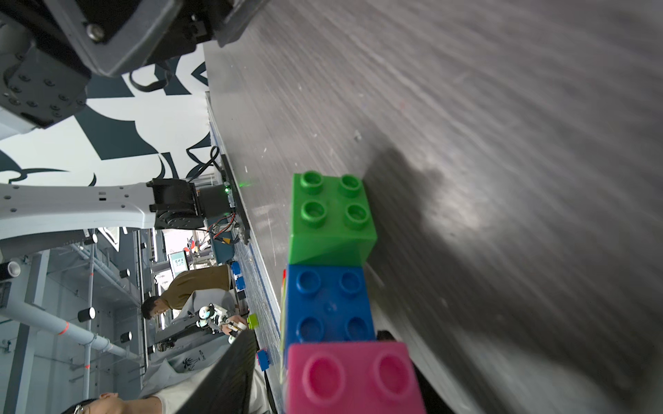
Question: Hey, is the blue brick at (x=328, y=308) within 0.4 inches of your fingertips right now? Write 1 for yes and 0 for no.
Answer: 0

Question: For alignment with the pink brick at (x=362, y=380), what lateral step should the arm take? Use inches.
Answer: Right by 0.4 inches

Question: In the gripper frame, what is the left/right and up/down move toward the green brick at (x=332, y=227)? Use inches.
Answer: Right by 0.1 inches; up by 1.7 inches

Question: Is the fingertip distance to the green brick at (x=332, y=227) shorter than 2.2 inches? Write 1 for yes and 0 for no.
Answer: 1

